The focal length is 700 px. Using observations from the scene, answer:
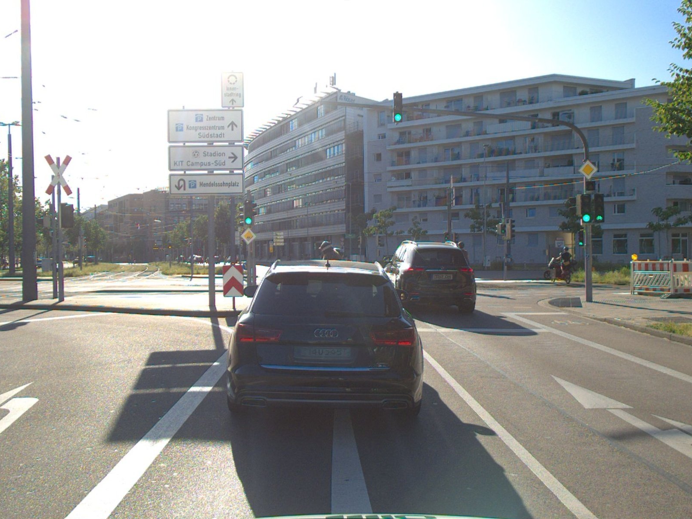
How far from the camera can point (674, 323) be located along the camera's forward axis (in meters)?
14.1

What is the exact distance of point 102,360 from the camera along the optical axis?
34.0 ft

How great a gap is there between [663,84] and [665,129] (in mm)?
931

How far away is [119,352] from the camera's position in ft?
37.1

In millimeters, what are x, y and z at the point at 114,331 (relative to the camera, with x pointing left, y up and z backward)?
(4667, -1370, -14069)

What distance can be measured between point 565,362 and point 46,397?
22.7 ft

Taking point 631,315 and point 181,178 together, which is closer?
point 631,315

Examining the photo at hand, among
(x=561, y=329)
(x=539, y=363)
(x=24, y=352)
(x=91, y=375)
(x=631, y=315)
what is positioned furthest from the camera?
(x=631, y=315)

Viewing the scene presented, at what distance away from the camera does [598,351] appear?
11.2 meters

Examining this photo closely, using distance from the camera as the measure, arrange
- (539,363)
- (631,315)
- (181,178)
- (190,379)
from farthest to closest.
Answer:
1. (181,178)
2. (631,315)
3. (539,363)
4. (190,379)

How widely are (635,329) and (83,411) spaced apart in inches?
443

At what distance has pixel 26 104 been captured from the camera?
23373mm

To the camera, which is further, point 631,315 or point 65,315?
point 65,315

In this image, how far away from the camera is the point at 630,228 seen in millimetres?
79025

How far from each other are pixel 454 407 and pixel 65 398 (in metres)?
4.18

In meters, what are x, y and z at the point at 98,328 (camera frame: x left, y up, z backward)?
(5.15, -1.38, -14.52)

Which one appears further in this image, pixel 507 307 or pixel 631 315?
pixel 507 307

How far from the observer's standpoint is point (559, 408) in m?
7.20

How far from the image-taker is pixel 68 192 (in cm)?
2239

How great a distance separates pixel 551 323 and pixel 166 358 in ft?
28.5

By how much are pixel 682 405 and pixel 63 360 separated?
8356 millimetres

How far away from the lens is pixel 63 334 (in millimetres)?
13933

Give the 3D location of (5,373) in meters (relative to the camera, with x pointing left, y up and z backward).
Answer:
(4.71, -1.50, -9.66)
